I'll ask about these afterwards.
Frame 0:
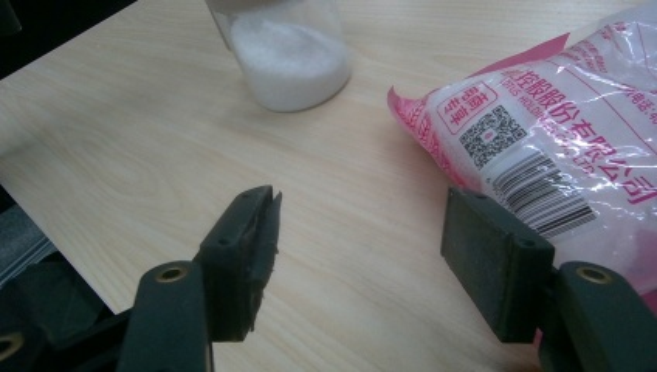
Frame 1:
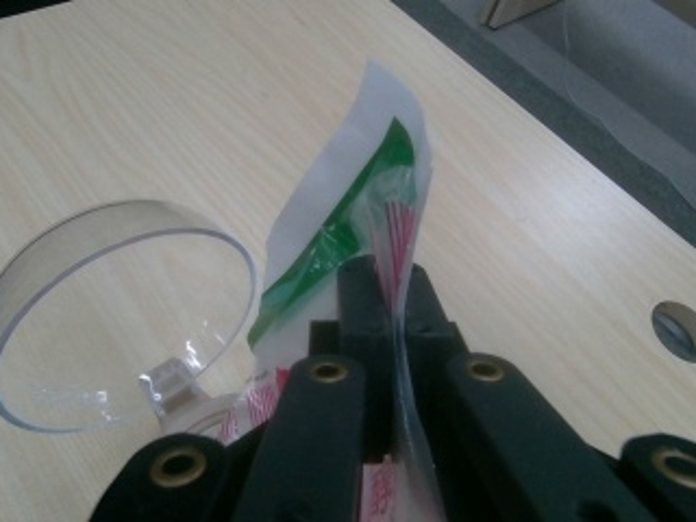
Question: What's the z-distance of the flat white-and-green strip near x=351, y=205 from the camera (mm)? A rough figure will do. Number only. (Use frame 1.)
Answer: 134

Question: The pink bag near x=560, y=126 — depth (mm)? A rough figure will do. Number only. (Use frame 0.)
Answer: 116

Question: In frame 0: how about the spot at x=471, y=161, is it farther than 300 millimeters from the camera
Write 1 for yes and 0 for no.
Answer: 0

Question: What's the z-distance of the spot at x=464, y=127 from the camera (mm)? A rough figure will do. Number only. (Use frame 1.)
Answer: 428

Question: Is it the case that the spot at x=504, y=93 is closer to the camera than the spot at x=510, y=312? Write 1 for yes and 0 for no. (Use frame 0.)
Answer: 0

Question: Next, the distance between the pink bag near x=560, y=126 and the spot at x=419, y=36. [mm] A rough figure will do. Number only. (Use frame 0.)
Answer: 186

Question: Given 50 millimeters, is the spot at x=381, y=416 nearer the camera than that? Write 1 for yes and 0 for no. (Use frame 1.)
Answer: 0

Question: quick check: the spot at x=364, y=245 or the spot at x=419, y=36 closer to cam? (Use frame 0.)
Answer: spot at x=364, y=245

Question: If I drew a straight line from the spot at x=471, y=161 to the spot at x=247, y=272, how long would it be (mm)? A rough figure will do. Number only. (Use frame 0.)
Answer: 100

